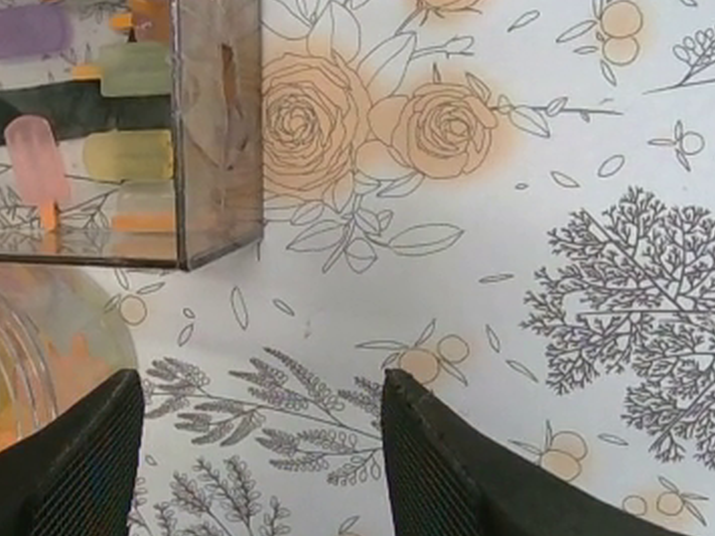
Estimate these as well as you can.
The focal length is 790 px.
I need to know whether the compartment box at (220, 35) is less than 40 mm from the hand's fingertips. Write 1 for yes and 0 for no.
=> 0
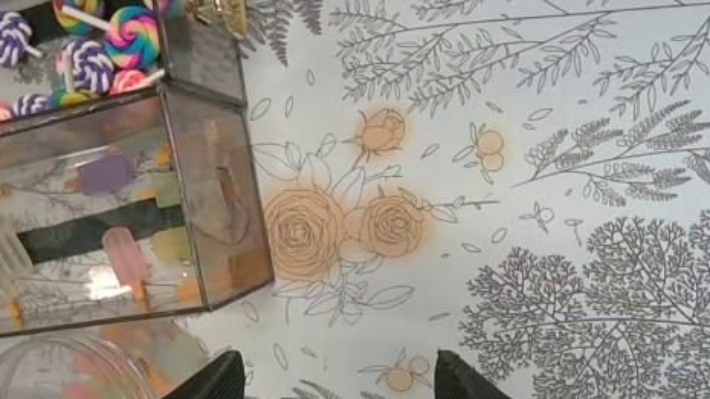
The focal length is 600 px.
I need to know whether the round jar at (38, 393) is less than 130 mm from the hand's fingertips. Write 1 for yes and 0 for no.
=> 0
